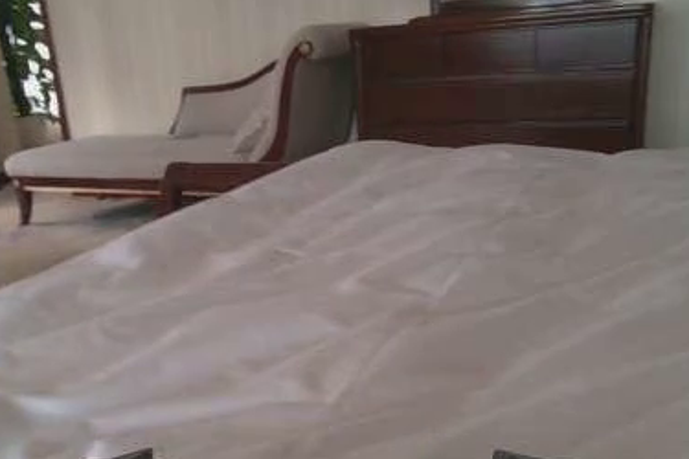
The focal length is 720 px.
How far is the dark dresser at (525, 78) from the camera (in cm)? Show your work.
Real size ≈ 111.7 cm
Opposite edges: (357, 78), (645, 78)
Size in pixels = 645 - 357 = 288 px
Depth = focal length · real size / size in pixels = 720 · 111.7 / 288 = 279.2 cm
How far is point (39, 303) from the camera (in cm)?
74.9
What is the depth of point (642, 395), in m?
0.500
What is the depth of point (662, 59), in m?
2.963
